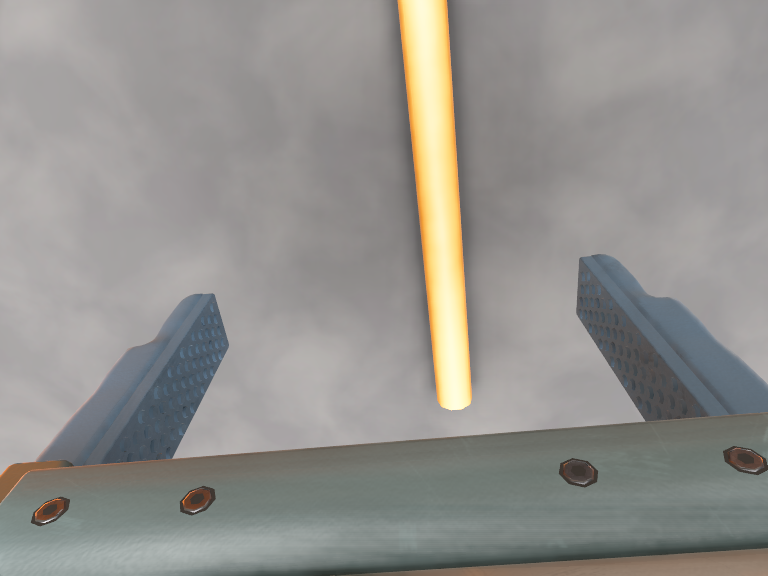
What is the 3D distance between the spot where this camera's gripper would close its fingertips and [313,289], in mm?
72

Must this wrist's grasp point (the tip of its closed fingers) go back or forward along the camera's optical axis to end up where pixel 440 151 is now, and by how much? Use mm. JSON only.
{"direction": "forward", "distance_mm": 22}

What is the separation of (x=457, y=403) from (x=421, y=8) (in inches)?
6.20

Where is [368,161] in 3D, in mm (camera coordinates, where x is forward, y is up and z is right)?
(203, 49, -6)

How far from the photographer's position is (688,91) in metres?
0.19

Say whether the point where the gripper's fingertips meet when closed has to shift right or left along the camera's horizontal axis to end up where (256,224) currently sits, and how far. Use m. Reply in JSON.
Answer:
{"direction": "left", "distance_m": 0.056}

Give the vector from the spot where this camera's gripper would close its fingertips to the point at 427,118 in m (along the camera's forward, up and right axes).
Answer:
(0.017, 0.063, 0.011)

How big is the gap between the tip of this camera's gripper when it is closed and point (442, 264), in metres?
0.05

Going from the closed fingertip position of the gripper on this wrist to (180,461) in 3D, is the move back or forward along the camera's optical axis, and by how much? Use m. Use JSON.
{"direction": "back", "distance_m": 0.086}

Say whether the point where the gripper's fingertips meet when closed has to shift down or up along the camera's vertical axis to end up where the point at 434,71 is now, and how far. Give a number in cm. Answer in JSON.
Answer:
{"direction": "up", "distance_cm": 7.7}

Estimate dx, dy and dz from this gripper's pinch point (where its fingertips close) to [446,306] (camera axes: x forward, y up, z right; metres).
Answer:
(0.049, -0.003, 0.022)

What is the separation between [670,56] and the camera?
7.31 inches

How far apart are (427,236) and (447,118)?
0.145ft

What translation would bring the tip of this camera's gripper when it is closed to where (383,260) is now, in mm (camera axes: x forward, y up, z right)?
(57, 16, -4)

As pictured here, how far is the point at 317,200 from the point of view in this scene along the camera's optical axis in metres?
0.21

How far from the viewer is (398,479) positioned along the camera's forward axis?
0.229 ft

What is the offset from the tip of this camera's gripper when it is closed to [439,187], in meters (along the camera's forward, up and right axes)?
(0.027, 0.041, 0.016)

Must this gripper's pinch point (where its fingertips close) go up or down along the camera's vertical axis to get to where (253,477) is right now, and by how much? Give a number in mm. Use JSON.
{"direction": "down", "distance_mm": 22}

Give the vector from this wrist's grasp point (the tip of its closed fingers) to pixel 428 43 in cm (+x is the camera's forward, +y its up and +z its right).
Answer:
(0.7, 8.4, 1.1)
